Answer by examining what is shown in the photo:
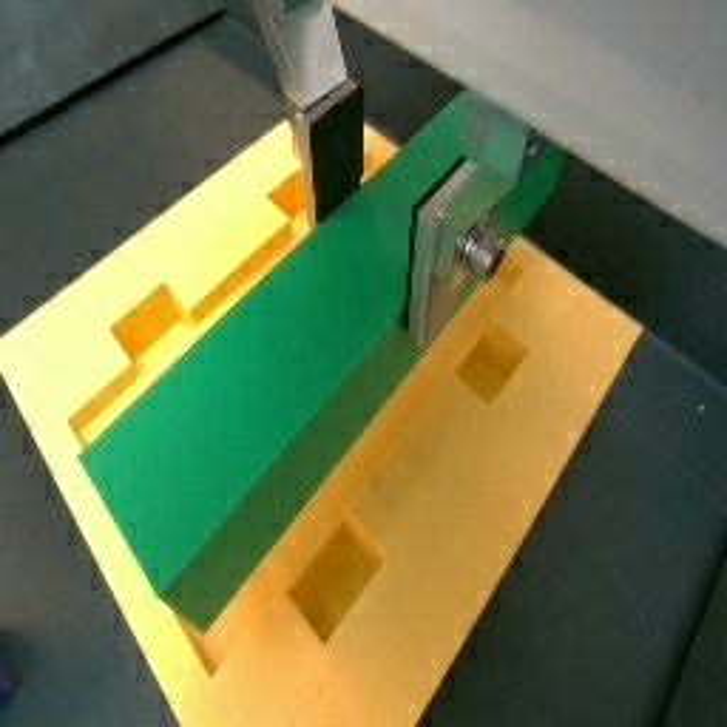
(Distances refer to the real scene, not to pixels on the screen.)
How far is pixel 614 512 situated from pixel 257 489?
0.204 meters

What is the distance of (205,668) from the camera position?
15.8 centimetres

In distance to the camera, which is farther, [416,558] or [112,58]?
[112,58]

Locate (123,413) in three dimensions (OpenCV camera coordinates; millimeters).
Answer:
(-64, 10, 122)

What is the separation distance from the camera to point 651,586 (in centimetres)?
21.7

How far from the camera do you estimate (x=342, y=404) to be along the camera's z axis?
134 millimetres

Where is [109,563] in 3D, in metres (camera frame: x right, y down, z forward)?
(-0.096, 0.059, 0.171)

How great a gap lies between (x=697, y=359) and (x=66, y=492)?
34.3 cm

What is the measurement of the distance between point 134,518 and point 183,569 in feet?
0.055

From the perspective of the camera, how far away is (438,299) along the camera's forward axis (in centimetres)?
13.4

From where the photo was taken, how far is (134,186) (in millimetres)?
353

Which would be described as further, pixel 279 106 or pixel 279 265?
pixel 279 106

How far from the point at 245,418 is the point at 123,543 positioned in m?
0.092

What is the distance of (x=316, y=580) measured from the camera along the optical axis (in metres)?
0.190

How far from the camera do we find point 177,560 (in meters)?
0.106

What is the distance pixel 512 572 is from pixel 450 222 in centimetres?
16.1

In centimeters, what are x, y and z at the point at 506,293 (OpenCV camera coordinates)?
(7.8, -2.7, 22.8)

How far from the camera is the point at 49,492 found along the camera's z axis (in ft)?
0.794

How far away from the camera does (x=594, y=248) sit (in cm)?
28.4

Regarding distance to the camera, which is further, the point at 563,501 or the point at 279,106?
the point at 279,106

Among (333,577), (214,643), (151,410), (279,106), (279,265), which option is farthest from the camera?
(279,106)

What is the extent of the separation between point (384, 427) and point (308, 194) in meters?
0.090

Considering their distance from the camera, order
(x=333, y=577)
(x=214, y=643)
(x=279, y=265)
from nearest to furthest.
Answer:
(x=279, y=265) < (x=214, y=643) < (x=333, y=577)
